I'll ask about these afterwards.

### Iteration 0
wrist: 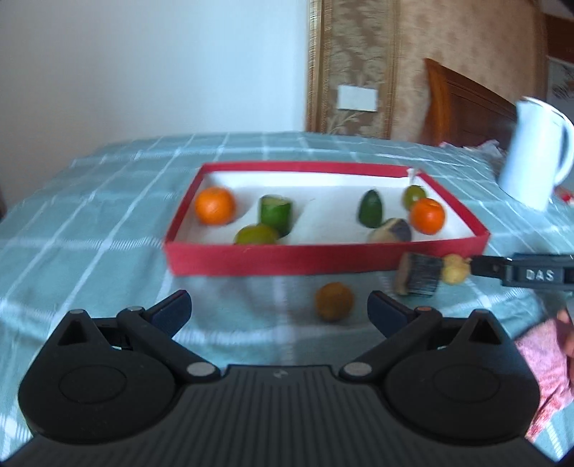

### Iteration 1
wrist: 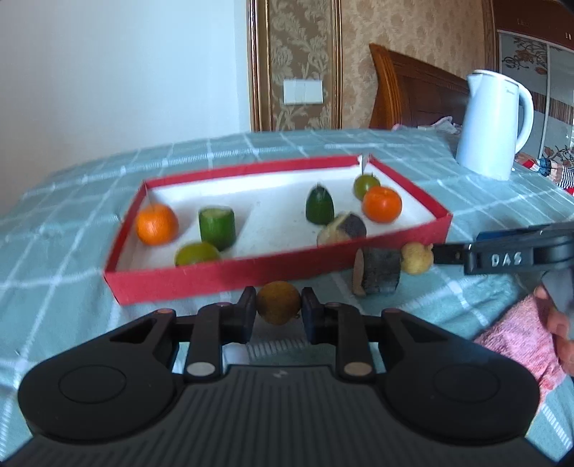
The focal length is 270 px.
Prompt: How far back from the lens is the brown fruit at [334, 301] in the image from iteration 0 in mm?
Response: 169 millimeters.

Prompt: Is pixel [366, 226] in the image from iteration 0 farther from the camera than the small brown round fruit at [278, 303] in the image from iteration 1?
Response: Yes.


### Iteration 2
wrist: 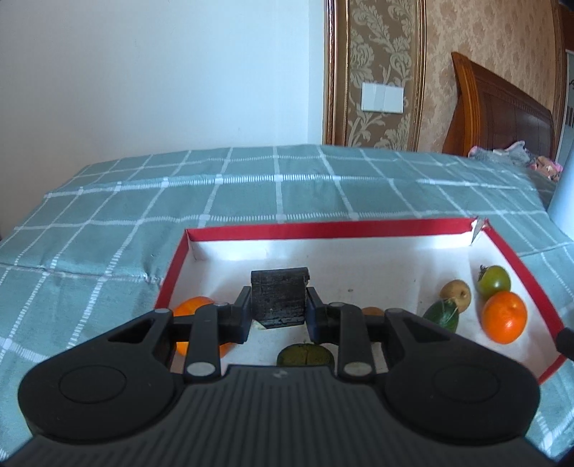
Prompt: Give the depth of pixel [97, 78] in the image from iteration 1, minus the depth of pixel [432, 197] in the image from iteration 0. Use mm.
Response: 256 millimeters.

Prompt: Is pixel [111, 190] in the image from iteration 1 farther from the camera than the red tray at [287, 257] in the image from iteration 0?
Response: Yes.

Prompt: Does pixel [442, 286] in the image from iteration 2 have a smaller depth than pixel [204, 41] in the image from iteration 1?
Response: Yes.

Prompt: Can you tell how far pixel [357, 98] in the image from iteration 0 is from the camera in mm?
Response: 878 millimeters.

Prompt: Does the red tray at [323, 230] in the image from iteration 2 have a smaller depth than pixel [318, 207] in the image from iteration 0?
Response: Yes.

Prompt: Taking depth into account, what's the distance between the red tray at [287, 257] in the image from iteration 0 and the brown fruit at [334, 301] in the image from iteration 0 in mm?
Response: 51 millimeters.

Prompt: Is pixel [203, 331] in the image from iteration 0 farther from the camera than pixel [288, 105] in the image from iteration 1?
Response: No.

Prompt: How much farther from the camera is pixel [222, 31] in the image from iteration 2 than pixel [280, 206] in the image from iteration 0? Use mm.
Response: 331 millimeters.

